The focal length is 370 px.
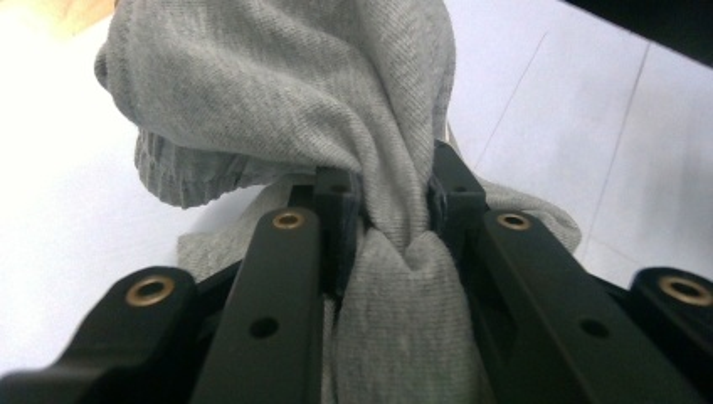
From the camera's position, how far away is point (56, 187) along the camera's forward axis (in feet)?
0.73

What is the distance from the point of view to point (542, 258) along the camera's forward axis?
66 millimetres

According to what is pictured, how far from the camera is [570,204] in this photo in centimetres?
26.6

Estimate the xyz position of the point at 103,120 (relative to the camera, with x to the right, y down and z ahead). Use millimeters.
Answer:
(-172, -56, 246)

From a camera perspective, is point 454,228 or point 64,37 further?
point 64,37

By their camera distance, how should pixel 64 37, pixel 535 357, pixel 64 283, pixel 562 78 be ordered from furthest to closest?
pixel 562 78, pixel 64 37, pixel 64 283, pixel 535 357

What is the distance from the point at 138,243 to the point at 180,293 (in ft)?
0.59

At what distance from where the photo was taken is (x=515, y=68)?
0.32m

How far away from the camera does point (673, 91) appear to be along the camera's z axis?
334 mm

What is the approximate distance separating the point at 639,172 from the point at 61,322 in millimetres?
403

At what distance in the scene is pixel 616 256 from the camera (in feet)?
0.83

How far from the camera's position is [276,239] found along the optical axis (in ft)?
0.23

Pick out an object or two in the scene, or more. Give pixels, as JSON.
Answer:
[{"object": "grey knit garment", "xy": [288, 93]}]

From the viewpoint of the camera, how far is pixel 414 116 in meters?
0.08

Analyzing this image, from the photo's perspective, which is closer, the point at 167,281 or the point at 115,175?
the point at 167,281

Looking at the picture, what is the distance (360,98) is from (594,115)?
30.4 centimetres

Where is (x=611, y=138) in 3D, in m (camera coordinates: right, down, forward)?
(0.211, -0.053, 0.300)

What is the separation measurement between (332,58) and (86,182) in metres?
0.21
